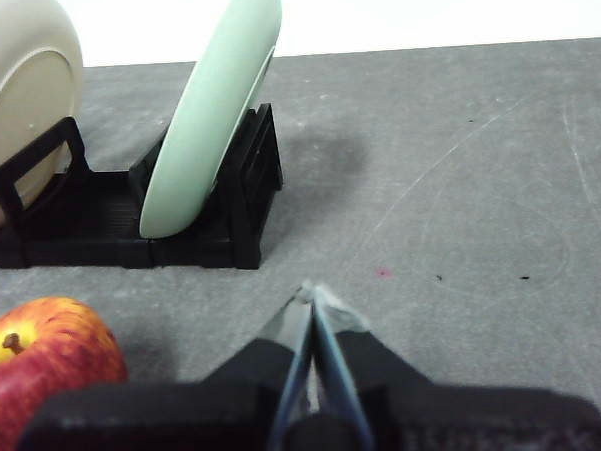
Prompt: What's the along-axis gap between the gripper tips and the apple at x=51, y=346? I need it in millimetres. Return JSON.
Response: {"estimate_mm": 44}

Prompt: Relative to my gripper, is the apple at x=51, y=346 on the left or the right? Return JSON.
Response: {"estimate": "left"}

